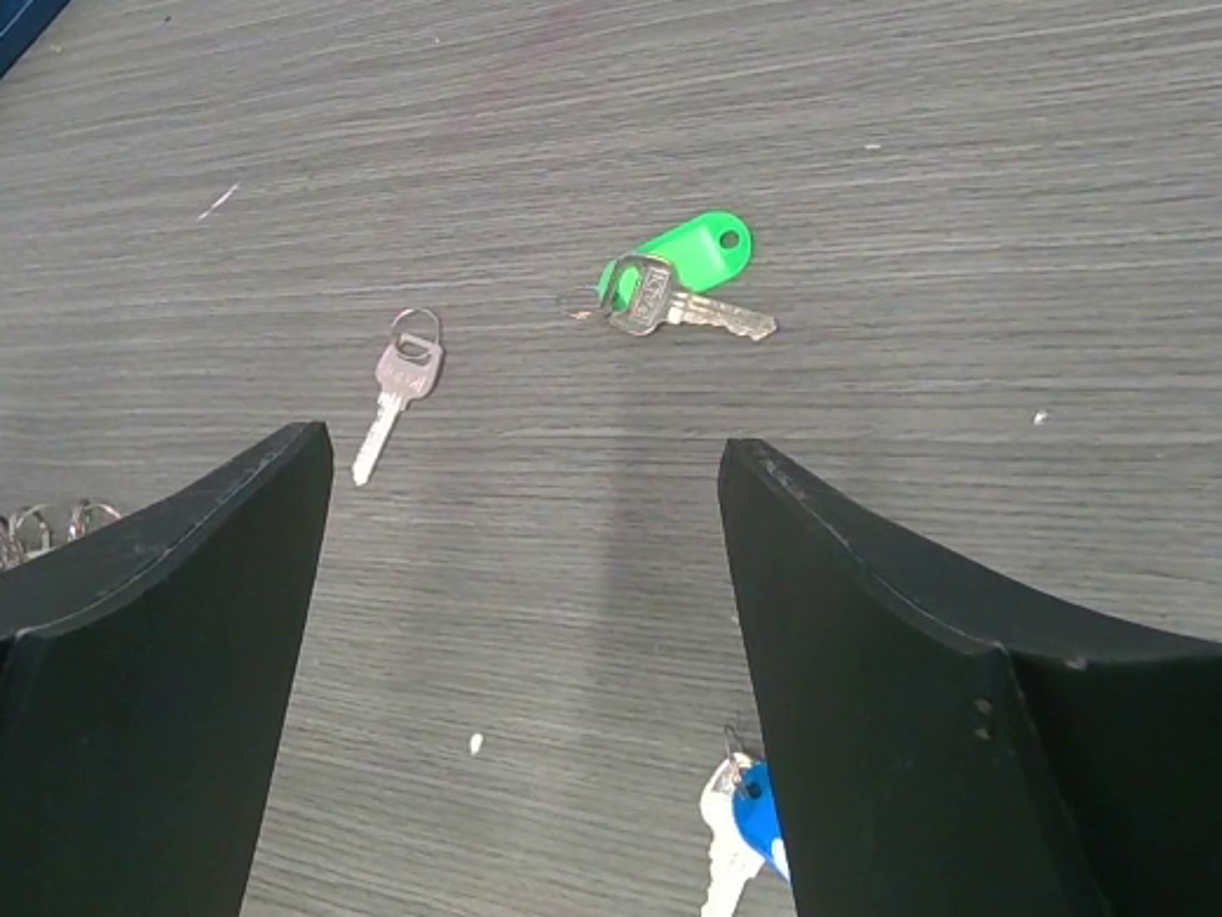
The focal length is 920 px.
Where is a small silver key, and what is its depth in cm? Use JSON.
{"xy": [409, 364], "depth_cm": 30.8}
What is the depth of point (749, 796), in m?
0.221
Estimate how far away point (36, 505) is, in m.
0.362
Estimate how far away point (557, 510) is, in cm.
26.9
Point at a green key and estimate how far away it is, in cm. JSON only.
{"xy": [707, 249], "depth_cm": 27.2}
